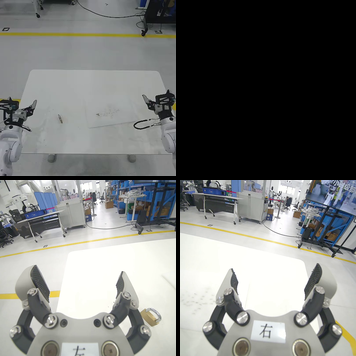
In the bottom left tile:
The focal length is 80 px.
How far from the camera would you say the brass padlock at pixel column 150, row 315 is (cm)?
21.6 cm.
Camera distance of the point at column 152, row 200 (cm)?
175.6 cm.
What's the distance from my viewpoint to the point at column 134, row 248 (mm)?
469 mm.
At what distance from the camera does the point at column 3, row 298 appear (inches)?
45.6 in.
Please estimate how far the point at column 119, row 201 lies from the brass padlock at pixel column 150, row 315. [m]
5.085 m.
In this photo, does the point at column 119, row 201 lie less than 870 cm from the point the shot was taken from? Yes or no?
Yes.
